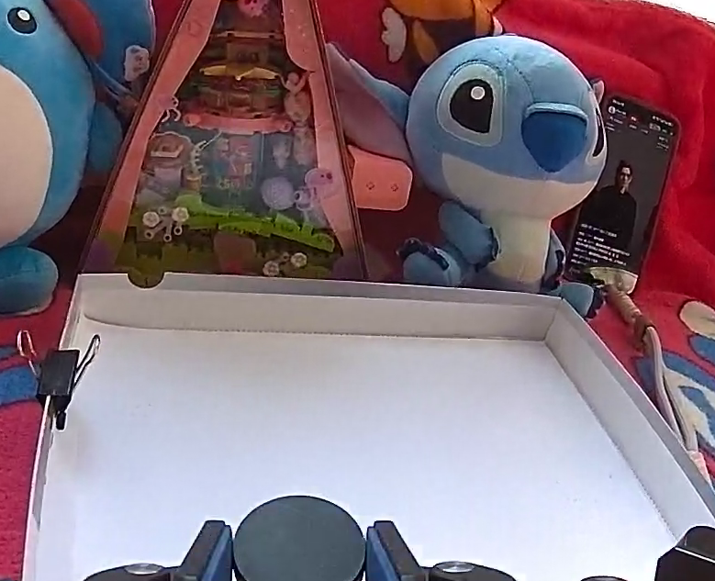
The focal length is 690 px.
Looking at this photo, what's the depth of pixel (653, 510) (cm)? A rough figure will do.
It's about 33 cm away.
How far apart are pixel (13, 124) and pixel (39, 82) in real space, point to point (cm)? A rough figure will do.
It's about 3 cm.
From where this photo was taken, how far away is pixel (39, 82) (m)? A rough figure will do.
0.33 m, roughly.
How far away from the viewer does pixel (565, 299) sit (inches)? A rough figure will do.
19 in.
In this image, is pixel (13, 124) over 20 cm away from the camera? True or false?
true
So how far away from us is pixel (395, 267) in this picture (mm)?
469 mm or so.
